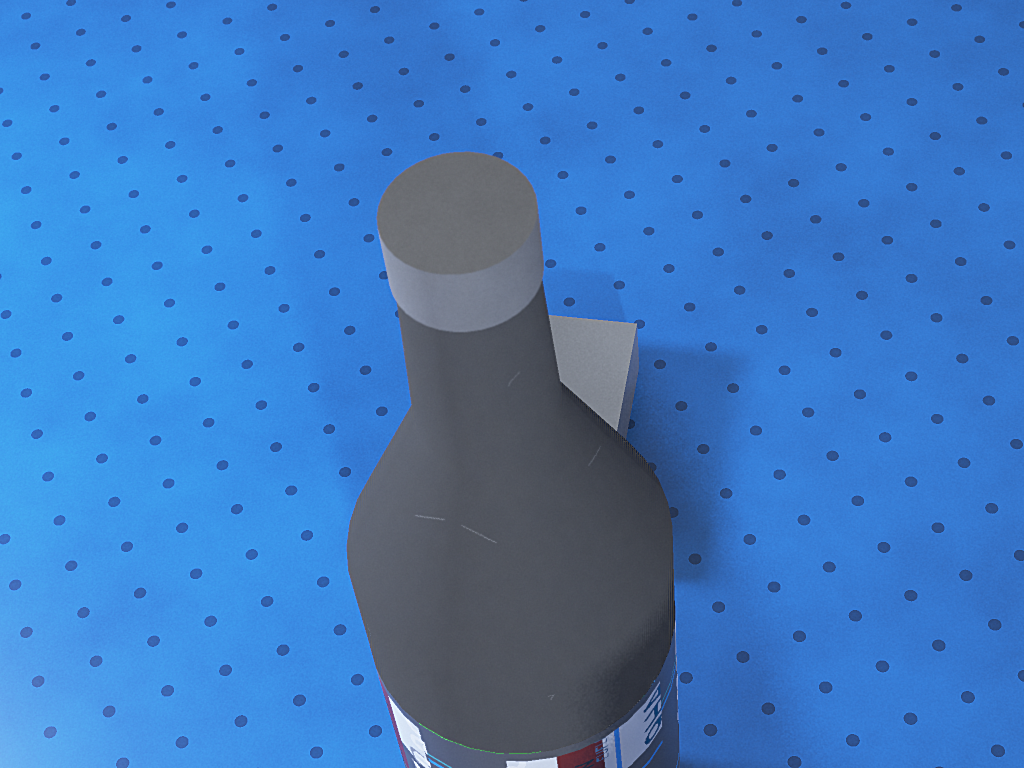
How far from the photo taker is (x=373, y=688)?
645mm

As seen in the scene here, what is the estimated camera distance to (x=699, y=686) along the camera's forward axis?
0.635m

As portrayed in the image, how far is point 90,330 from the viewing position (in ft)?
2.438

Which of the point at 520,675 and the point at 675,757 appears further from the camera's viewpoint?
the point at 675,757

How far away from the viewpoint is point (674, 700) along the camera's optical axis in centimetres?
50.5

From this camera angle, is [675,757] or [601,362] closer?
[675,757]

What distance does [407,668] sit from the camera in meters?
0.446

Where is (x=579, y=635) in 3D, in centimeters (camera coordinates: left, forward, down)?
(-1.5, 43.1, 5.5)

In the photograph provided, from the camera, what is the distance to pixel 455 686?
440 mm

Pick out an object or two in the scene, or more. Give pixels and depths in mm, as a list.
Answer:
- bottle (506, 510): 411 mm

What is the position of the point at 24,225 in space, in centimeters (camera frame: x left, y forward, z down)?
(19.3, 77.7, -6.3)

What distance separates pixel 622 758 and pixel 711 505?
202 mm

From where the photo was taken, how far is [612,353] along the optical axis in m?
0.684

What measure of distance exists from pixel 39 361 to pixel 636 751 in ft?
1.113

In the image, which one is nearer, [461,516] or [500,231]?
[500,231]

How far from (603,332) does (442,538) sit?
281 mm

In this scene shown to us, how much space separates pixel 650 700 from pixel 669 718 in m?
0.029

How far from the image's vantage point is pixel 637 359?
27.72 inches
